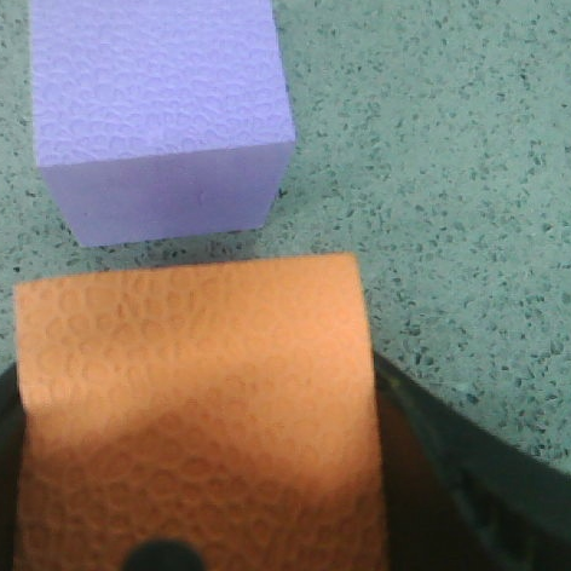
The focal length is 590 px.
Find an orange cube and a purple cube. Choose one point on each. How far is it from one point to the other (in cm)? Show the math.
Orange cube: pixel (195, 414), depth ≈ 9.4 cm
Purple cube: pixel (162, 111), depth ≈ 13.8 cm
Gap across the image ≈ 5.9 cm
Depth gap = 13.8 - 9.4 = 4.4 cm
Total distance = √(gap across the image² + depth gap²) = √(5.9² + 4.4²) = 7.4 cm
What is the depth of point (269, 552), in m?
0.090
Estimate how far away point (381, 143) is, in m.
0.203
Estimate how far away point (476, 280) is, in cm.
18.8
